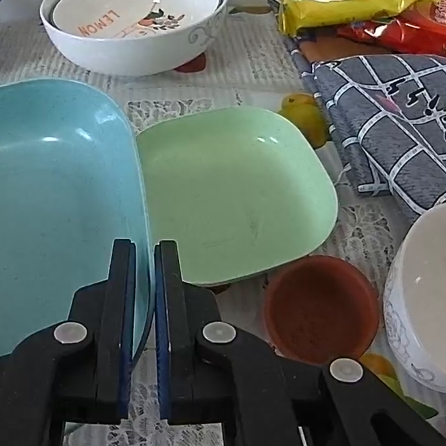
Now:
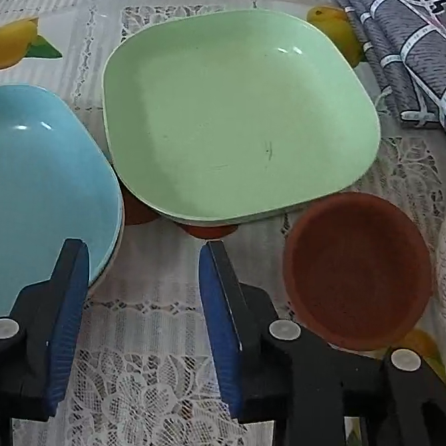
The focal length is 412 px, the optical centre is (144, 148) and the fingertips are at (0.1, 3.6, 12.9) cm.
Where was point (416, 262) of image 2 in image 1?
[369, 304]
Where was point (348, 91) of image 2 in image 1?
[313, 173]
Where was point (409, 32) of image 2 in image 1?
[364, 119]
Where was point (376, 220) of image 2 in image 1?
[335, 275]
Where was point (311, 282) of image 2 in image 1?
[286, 325]
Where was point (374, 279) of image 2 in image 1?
[336, 319]
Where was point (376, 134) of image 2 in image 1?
[335, 207]
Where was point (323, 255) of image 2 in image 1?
[294, 304]
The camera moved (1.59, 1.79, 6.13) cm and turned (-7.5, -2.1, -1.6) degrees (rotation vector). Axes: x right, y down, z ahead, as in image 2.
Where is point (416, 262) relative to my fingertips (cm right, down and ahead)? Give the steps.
Same point in image 1: (369, 304)
Lens distortion: too large to triangulate
Depth by eye ≈ 14.8 cm
Right of the camera ≈ 12.0 cm
Down from the camera ≈ 5.0 cm
From the fingertips = (right, down, depth) - fingertips = (12.0, 5.0, 14.8) - (0.1, 3.6, 12.9) = (11.9, 1.4, 1.9) cm
Would the fingertips close on that exact spot? no
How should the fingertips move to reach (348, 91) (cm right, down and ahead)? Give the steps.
Same point in image 1: (313, 173)
Lens distortion: too large to triangulate
Depth by eye ≈ 21.1 cm
Right of the camera ≈ 11.6 cm
Down from the camera ≈ -3.2 cm
From the fingertips = (right, down, depth) - fingertips = (11.6, -3.2, 21.1) - (0.1, 3.6, 12.9) = (11.5, -6.8, 8.2) cm
Would the fingertips close on that exact spot? no
